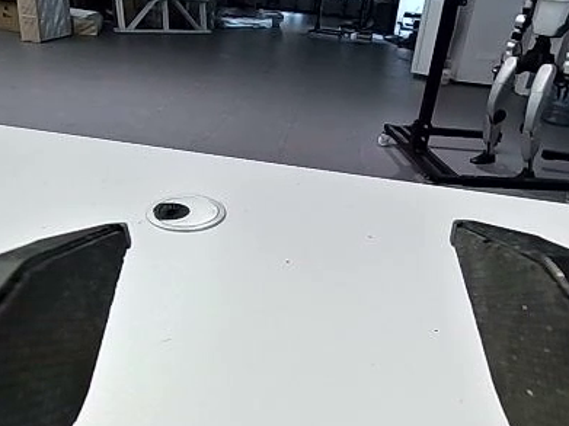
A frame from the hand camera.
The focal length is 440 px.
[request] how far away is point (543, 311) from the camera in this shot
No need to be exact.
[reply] 7 cm
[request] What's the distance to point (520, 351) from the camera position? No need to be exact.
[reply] 7 cm
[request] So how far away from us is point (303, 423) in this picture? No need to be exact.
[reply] 19 cm
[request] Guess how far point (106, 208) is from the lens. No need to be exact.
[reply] 33 cm
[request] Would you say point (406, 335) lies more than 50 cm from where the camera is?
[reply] nope
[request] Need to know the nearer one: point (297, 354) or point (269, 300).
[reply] point (297, 354)
